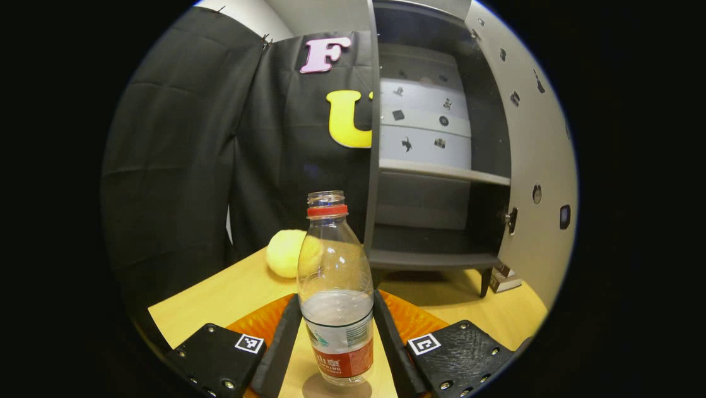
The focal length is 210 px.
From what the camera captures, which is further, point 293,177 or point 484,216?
point 293,177

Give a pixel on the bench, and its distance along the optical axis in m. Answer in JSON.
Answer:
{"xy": [218, 297], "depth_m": 0.370}

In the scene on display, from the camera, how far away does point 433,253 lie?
0.450 metres

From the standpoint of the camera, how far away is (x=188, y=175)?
29.33 inches

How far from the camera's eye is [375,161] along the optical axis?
0.403 m

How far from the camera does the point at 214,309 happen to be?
0.317m

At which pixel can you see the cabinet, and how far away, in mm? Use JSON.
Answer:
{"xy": [439, 157], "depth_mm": 675}

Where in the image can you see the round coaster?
(338, 394)

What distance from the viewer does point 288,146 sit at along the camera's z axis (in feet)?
3.053

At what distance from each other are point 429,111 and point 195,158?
3.618 feet

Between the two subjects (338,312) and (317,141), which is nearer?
(338,312)

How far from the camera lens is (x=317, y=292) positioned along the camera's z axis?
0.120 m

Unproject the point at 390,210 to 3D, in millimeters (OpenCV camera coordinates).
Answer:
(140, 49, 729)

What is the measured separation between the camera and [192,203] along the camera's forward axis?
779 millimetres

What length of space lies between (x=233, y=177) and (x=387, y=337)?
1202mm

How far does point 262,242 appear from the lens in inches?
42.07

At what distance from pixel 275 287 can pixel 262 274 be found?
9.5cm

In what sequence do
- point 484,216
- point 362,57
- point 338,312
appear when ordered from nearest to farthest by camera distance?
point 338,312 < point 484,216 < point 362,57

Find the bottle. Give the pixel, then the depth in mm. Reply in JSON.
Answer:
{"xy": [335, 297], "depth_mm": 119}

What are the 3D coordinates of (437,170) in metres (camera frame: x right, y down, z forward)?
(0.170, -0.063, 0.373)

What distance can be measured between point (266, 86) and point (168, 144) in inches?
26.11
